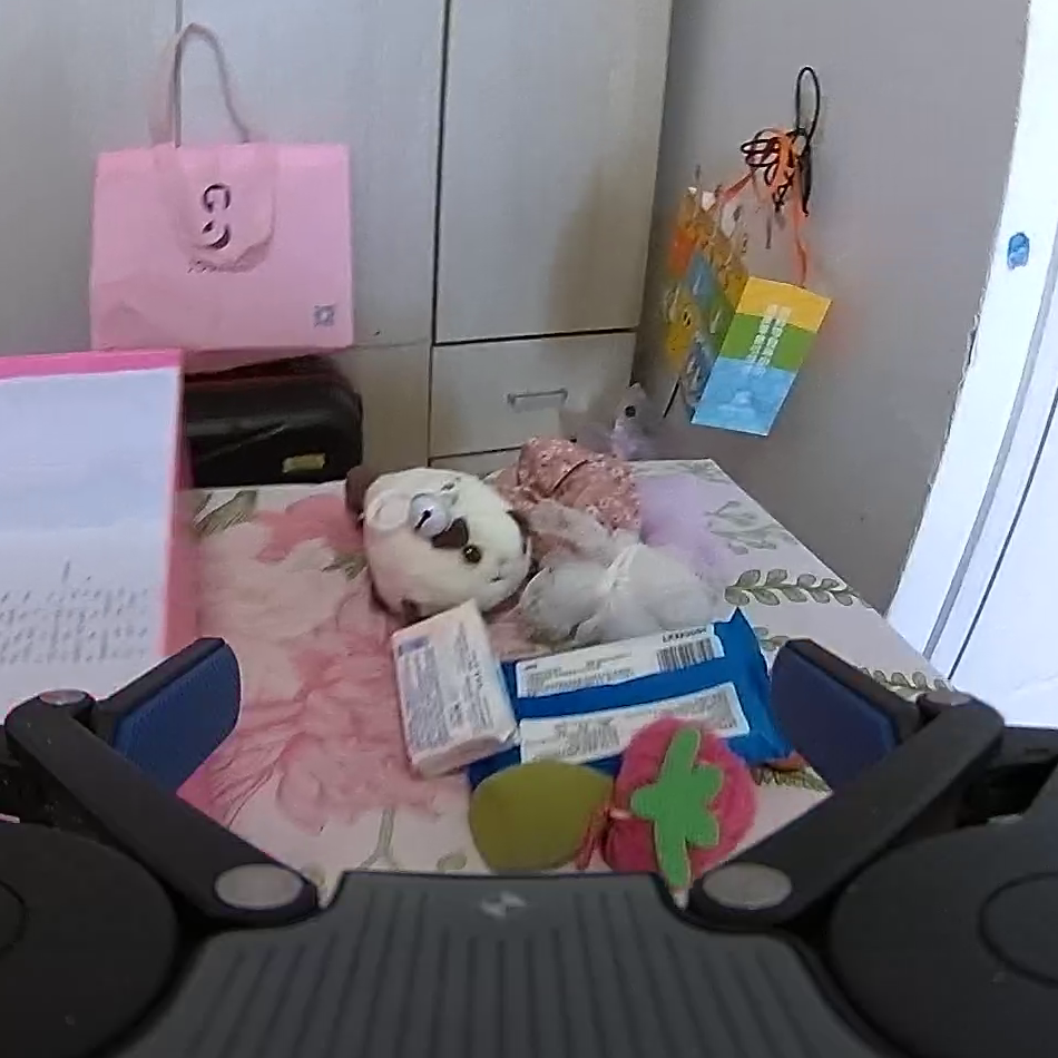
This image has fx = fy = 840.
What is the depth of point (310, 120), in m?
1.002
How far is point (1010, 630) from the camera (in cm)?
87.9
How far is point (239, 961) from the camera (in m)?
0.050
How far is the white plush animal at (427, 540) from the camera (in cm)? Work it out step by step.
Real span ~ 7.6 cm
Edges: (365, 549), (523, 528)
Span in pixels = sqrt((523 - 365)**2 + (549 - 528)**2) = 159 px
Distance from the camera = focal length * real span / span in pixels = 840 * 7.6 / 159 = 40.2 cm
